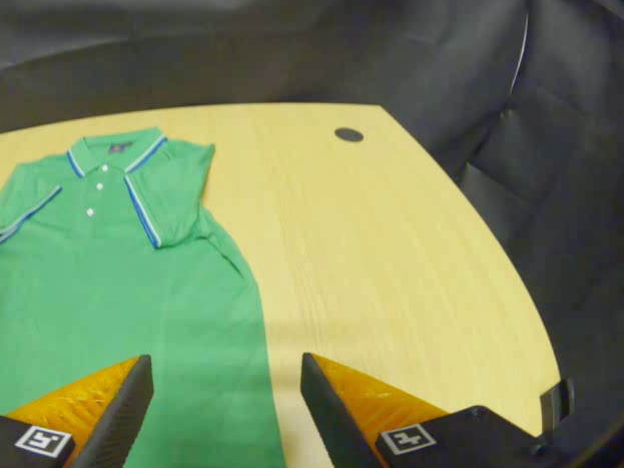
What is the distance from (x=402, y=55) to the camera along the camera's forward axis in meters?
0.59

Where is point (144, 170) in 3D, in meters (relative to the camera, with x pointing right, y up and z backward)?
(-0.249, 0.110, -0.429)

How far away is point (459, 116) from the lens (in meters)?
0.72

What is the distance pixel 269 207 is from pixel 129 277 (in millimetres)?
198

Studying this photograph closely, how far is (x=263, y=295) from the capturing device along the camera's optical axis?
0.31 meters

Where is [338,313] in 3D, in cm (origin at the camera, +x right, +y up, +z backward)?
(2.9, -8.8, -31.1)

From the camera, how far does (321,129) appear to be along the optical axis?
0.58 m

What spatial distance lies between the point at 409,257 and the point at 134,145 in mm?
468

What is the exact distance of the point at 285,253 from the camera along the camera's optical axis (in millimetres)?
356

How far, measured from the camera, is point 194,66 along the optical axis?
20.30 inches

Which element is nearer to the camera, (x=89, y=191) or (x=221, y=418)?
(x=221, y=418)

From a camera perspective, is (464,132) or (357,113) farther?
(464,132)

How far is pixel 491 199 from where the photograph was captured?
801 mm

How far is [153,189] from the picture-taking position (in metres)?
0.39

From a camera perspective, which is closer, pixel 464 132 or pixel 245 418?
pixel 245 418

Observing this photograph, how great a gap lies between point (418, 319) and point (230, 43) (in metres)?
0.59

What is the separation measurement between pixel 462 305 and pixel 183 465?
331 millimetres

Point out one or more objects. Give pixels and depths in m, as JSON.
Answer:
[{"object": "wooden table", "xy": [397, 275], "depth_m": 0.357}, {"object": "green polo shirt", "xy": [96, 315], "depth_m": 0.248}]
